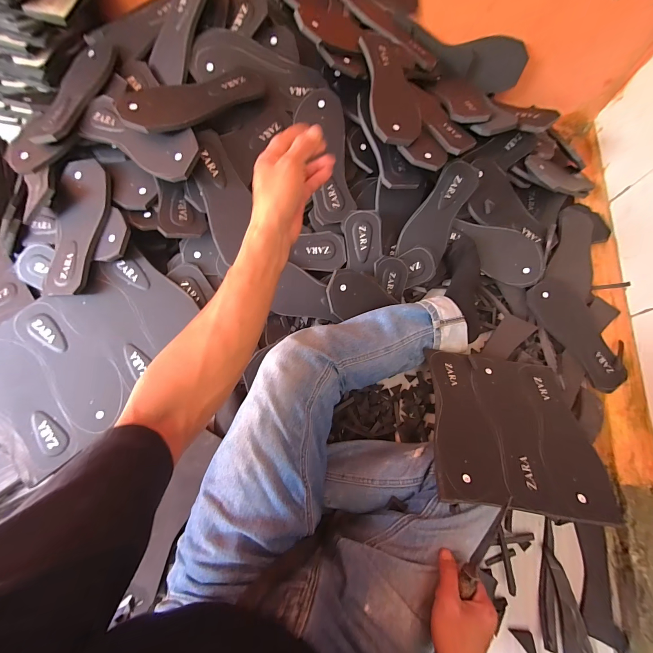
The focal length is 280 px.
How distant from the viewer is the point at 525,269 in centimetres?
59.1

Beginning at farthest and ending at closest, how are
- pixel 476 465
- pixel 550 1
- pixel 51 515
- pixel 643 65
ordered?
pixel 643 65
pixel 550 1
pixel 476 465
pixel 51 515

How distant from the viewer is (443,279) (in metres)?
0.660

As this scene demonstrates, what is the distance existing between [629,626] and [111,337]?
0.980 meters

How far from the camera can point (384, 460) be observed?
0.469m

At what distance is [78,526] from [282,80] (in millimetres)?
704

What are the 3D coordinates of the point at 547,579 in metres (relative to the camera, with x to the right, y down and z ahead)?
(0.379, 0.434, 0.481)

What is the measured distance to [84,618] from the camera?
0.179m

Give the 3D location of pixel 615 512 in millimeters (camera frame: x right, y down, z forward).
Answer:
(402, 258, 391)

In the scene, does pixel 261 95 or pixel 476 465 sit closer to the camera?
pixel 476 465

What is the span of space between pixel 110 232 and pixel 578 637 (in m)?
1.026

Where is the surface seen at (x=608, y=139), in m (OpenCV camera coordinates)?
(0.720, -0.479, 0.718)

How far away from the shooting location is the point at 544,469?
1.388ft

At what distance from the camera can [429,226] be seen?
22.94 inches

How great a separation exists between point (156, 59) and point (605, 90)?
1061 mm

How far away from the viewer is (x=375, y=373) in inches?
19.26

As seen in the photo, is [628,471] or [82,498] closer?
[82,498]

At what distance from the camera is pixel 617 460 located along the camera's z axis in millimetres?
520

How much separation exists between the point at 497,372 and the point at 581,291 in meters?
0.282

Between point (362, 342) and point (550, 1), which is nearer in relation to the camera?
point (362, 342)

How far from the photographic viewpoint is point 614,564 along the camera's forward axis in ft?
1.610

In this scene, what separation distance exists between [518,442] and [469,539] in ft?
0.542

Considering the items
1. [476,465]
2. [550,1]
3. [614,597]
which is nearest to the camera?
[476,465]
